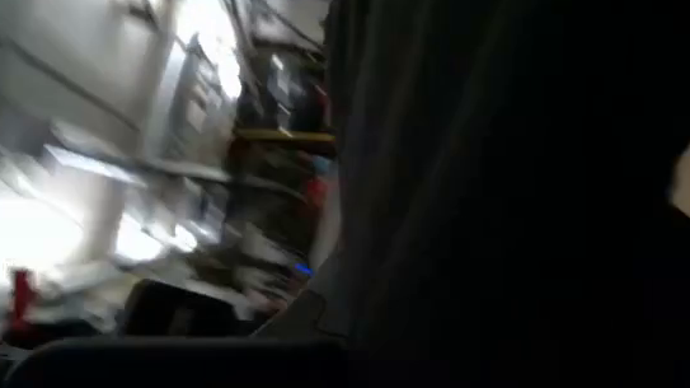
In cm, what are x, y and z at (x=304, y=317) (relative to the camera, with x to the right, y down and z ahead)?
(-0.6, 2.0, 6.7)

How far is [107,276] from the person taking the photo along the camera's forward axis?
2881mm

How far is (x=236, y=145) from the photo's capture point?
128.9 centimetres

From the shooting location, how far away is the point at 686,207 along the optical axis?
289mm

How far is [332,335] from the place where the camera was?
0.062 m

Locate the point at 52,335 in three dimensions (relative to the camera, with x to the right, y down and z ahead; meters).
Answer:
(-0.224, 0.108, 0.322)

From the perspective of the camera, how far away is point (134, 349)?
3.7cm

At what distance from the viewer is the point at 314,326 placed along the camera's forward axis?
0.064m

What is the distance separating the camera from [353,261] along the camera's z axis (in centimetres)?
7.9

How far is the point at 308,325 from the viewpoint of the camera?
0.064 meters

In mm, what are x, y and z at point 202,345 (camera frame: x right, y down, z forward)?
(-12, 13, 36)

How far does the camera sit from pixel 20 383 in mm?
38
